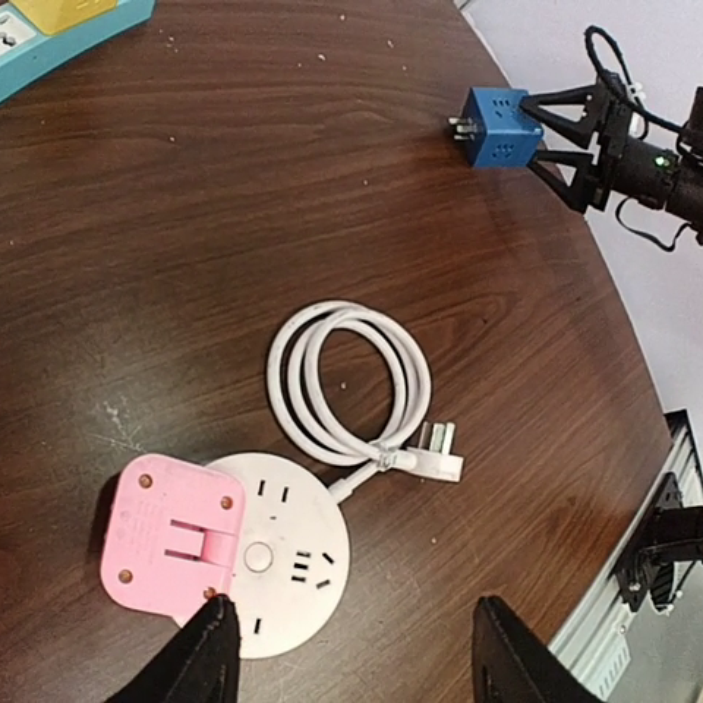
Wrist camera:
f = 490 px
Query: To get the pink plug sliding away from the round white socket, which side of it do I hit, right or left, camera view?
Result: right
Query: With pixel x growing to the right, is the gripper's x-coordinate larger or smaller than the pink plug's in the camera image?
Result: larger
